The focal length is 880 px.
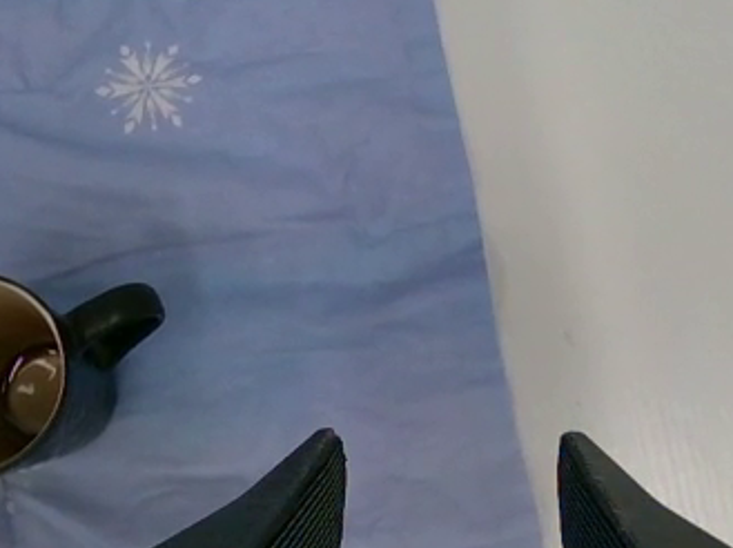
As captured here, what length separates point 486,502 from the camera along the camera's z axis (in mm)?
346

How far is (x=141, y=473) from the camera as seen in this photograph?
0.357m

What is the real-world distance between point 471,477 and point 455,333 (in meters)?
0.060

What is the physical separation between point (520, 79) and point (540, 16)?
0.031 m

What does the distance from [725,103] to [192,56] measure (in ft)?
0.766

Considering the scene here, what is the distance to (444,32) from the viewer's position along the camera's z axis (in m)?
0.393

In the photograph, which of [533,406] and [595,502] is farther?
[533,406]

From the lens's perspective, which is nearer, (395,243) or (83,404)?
(83,404)

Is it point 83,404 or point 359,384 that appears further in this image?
point 359,384

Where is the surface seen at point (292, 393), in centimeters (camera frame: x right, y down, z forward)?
(-3.0, 4.9, 36.1)

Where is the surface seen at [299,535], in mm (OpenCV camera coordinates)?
(-8, 33, 109)

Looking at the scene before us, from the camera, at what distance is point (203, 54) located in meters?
0.394

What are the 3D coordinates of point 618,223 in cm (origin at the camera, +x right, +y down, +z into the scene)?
(10.8, -2.2, 36.9)

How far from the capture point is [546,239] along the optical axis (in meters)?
0.369

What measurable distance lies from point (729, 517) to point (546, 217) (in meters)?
0.148

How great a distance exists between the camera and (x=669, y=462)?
13.62 inches

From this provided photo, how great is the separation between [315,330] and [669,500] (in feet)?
0.533

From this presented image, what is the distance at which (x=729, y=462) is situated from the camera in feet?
1.130

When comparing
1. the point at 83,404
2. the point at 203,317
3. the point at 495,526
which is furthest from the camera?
the point at 203,317

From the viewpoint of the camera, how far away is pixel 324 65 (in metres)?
0.390

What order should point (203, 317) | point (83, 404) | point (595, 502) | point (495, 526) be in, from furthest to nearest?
point (203, 317) > point (495, 526) > point (83, 404) > point (595, 502)

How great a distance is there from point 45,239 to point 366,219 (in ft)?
0.434

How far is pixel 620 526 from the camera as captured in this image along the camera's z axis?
0.317 feet
